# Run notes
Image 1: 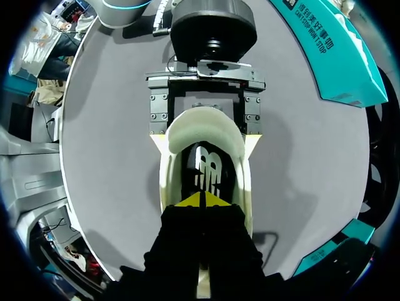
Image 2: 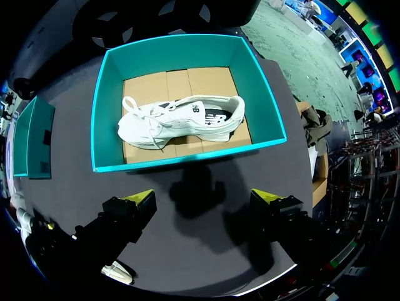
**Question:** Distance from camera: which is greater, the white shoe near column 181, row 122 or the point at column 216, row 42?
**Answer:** the point at column 216, row 42

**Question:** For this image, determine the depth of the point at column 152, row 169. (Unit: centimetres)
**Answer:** approx. 31.4 cm

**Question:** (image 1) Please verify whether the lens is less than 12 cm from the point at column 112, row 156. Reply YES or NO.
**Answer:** NO

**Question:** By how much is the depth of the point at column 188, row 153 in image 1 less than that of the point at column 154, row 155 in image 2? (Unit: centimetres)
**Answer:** 17.5 cm

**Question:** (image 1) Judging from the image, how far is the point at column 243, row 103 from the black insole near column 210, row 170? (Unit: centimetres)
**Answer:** approx. 8.4 cm

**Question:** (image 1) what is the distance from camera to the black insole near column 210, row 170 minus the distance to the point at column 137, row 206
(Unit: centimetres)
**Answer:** approx. -4.8 cm

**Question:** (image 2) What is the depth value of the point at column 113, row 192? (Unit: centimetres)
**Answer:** approx. 28.6 cm

